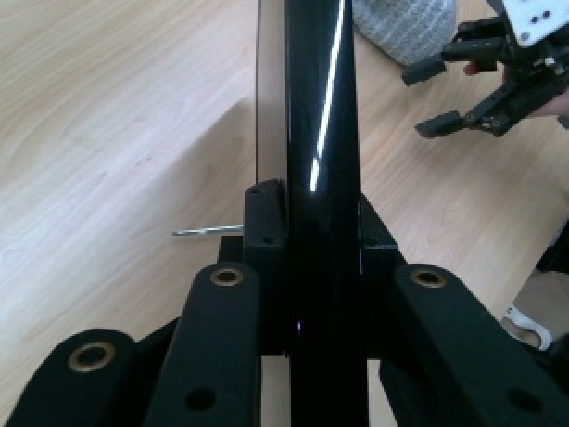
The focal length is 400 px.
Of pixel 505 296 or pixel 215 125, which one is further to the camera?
pixel 505 296

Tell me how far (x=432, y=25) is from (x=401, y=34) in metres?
0.032

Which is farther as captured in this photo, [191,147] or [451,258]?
[451,258]

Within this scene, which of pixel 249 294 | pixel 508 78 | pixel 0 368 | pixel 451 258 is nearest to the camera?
pixel 249 294

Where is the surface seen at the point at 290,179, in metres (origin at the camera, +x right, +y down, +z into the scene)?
(0.001, -0.007, 0.079)

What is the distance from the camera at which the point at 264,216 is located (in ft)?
0.316

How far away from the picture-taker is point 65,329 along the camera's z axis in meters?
0.323

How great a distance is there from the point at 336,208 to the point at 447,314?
27mm

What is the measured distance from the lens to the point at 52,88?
0.343 m

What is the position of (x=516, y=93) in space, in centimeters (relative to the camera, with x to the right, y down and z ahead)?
(19.2, -9.9, 34.3)

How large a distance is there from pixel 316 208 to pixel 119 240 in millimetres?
308

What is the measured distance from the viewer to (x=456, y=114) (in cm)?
36.4

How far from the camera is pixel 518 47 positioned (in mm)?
327

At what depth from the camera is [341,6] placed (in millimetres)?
82

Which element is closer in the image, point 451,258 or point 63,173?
point 63,173

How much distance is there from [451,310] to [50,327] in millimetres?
343

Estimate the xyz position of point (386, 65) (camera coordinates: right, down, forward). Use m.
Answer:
(0.115, -0.168, 0.463)

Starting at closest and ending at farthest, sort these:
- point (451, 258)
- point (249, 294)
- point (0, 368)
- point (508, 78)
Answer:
point (249, 294) → point (0, 368) → point (508, 78) → point (451, 258)

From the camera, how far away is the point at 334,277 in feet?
0.253

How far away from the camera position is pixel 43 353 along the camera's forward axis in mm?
315

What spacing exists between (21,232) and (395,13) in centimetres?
41.6

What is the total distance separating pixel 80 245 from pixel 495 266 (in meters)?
0.444

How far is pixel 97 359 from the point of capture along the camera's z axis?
0.061 meters
